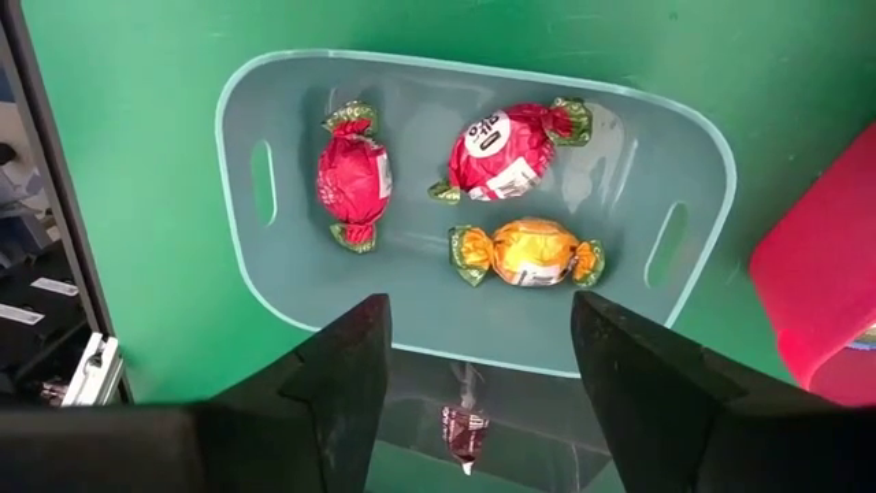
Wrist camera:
**Question:** To slide the teal plastic bin at pixel (637, 189) to the nearest side edge of the photo, which way should it move, left or right? Answer in JSON.
**Answer:** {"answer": "right"}

**Question:** If a conveyor moved the red-wrapped sweet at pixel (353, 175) sideways until it reached the gripper, would it carry the red-wrapped sweet right or left in the camera image? Answer in JSON.
**Answer:** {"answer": "right"}

